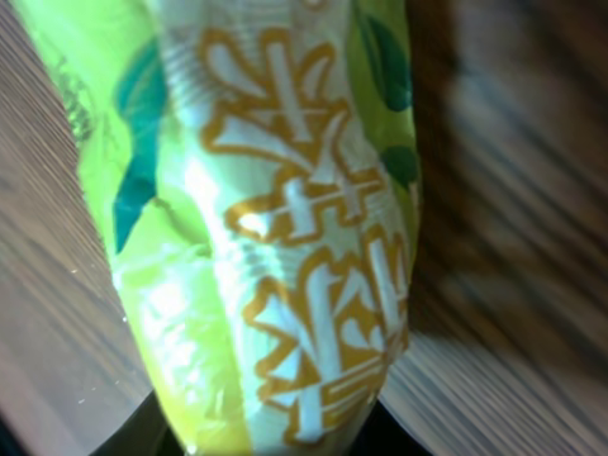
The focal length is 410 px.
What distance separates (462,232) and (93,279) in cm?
14.3

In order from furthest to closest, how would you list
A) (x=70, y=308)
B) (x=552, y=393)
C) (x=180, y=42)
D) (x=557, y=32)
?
(x=70, y=308) → (x=552, y=393) → (x=557, y=32) → (x=180, y=42)

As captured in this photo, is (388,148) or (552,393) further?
(552,393)

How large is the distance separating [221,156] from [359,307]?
0.030m

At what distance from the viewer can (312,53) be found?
0.200 ft

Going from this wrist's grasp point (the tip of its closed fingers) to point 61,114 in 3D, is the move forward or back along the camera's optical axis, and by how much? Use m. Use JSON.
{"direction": "forward", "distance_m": 0.046}

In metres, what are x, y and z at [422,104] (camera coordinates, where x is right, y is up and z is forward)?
(0.024, 0.026, 0.088)

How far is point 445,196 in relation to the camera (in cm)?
9.2

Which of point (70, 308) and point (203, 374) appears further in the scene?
point (70, 308)

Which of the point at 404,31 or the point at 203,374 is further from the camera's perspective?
the point at 404,31

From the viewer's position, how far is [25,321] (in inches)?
8.11

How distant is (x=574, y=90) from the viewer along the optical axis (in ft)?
0.252

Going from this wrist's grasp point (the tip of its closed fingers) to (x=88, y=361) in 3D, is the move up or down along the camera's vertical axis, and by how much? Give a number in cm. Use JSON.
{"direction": "down", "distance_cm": 3.0}

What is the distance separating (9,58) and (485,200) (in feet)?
0.558

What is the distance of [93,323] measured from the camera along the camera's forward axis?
0.573 ft

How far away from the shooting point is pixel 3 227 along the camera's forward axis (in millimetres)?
186

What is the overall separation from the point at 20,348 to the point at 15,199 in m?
0.101

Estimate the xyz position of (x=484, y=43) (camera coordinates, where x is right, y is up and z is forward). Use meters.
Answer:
(0.034, 0.035, 0.080)

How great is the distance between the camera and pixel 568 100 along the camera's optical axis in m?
0.078

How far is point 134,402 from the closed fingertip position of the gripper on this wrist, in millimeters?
117

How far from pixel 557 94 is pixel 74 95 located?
8.4cm

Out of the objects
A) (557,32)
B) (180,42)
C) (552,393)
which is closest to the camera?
(180,42)

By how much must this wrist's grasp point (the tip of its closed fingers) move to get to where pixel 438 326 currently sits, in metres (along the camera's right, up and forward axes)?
(0.042, 0.011, 0.008)

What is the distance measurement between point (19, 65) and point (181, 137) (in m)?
0.135

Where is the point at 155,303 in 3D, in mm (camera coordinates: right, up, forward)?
(-22, -11, 59)

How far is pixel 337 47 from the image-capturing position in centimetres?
6.4

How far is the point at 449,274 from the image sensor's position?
0.097 metres
